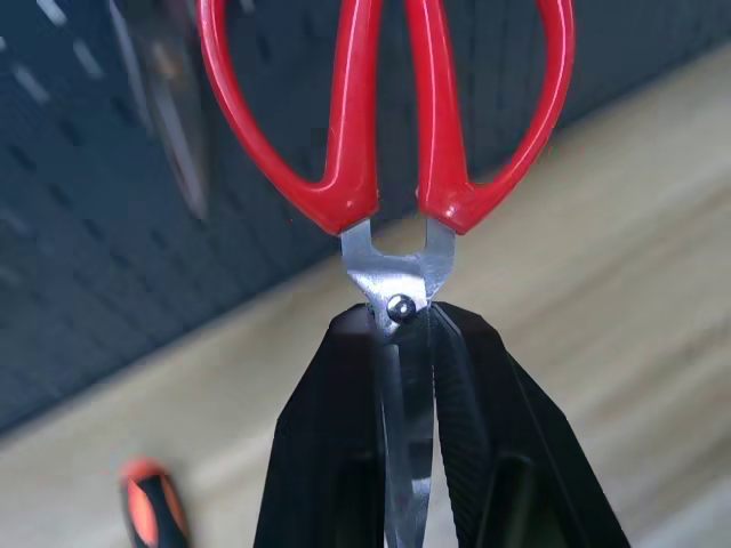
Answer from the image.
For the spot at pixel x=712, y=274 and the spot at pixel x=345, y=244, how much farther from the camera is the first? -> 7.1 inches
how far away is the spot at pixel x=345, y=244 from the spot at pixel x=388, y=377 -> 1.1 inches
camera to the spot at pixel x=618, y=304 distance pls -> 10.7 inches
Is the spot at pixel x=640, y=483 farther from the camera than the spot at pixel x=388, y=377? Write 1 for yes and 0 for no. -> 1
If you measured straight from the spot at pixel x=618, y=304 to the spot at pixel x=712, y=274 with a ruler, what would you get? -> 2.4 inches
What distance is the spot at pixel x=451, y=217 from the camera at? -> 3.5 inches
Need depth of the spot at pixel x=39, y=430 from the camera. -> 11.9 inches
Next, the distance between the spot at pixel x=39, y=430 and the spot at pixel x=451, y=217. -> 13.4 inches
